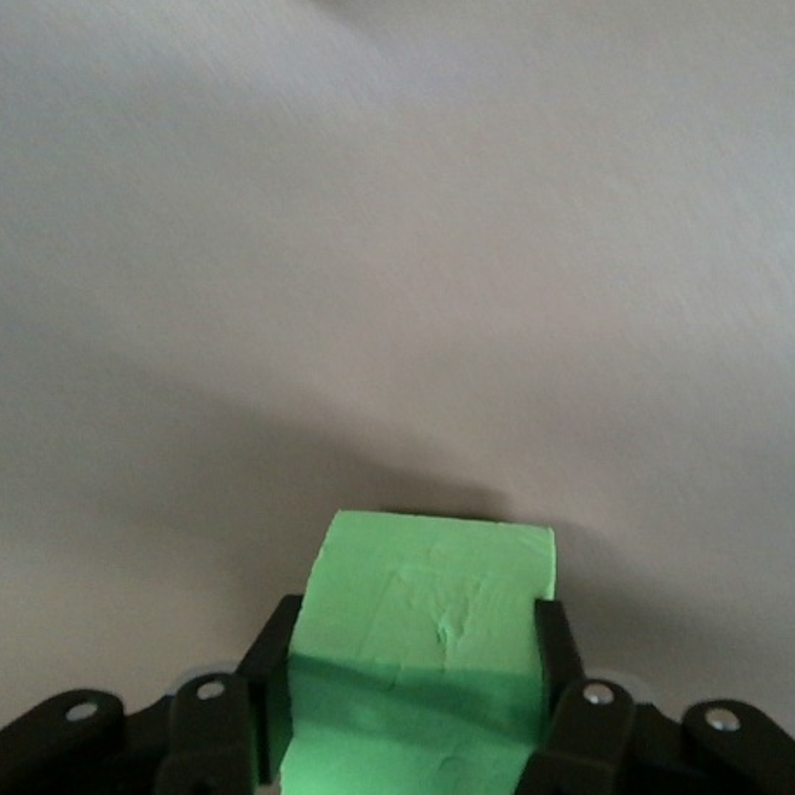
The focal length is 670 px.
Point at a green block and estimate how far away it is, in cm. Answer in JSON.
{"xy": [414, 653], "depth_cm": 13.2}
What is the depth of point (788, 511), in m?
0.20
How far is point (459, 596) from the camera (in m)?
0.15
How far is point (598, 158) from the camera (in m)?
0.18
